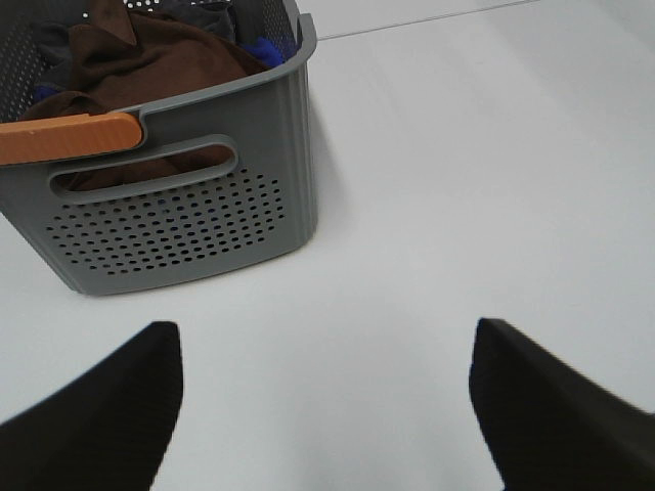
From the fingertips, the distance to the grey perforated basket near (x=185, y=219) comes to 10.9 inches.
